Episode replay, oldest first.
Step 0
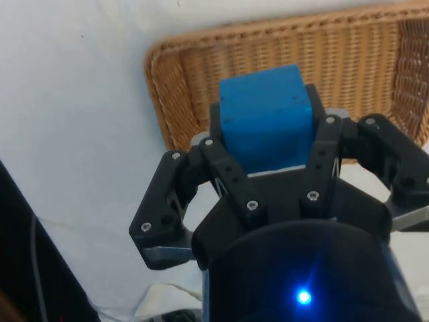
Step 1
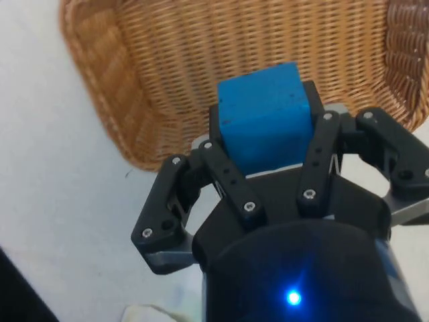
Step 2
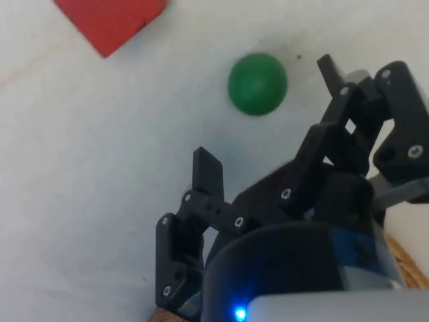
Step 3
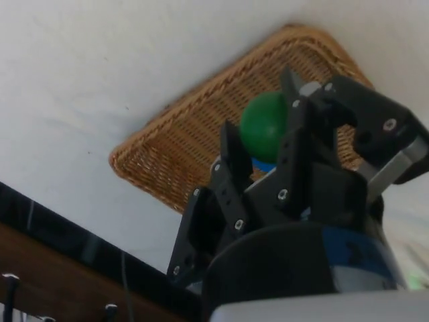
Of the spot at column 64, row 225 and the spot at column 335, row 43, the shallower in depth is the spot at column 335, row 43.
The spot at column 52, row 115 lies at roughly 0.531 m from the camera.
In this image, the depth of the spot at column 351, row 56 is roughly 0.425 m.
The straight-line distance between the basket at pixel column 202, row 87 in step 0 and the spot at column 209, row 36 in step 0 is 0.098 m.
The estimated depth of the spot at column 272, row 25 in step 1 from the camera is 0.369 m.
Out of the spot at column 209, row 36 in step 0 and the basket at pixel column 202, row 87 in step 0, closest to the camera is the spot at column 209, row 36 in step 0.
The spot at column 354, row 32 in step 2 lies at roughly 0.295 m from the camera.
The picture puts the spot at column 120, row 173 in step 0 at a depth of 0.587 m.
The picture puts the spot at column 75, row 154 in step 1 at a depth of 0.484 m.
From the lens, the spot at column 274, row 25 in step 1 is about 0.370 m away.
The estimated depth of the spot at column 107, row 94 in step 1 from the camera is 0.368 m.
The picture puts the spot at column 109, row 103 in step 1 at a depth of 0.371 m.
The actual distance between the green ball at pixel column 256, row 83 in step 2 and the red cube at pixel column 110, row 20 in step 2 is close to 0.100 m.
